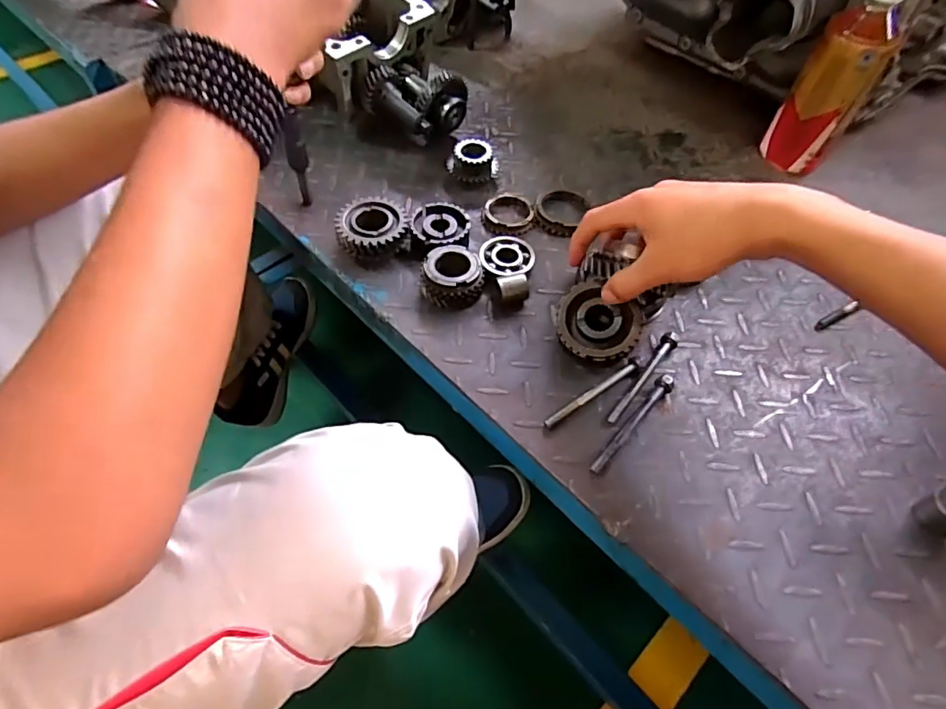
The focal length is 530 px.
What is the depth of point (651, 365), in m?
0.415
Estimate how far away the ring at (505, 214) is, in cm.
53.3
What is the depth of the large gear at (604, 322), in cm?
42.8
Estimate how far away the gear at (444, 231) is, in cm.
50.7
